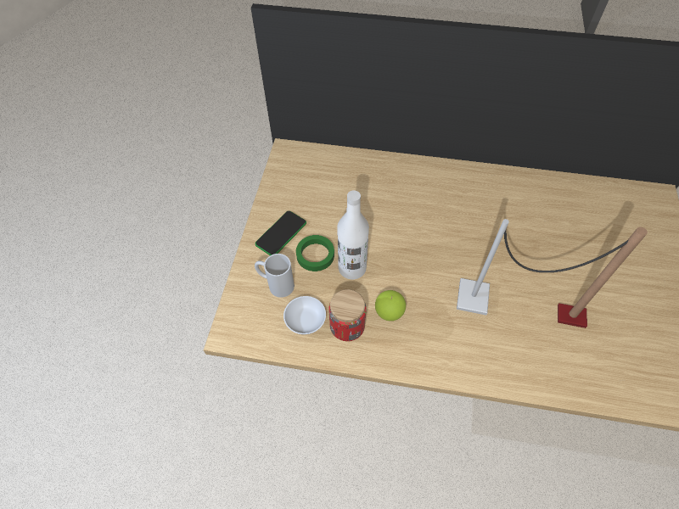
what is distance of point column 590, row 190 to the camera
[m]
1.52 m
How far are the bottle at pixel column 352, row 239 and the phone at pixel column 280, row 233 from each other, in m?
0.30 m
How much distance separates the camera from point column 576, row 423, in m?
1.84 m
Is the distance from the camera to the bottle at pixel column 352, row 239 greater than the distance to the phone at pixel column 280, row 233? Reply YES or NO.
NO
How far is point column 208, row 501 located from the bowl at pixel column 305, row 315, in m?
0.86 m
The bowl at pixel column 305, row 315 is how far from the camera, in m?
1.30 m
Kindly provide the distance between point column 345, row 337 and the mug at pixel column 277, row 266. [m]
0.26 m
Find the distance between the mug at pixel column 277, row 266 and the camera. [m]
1.32 m
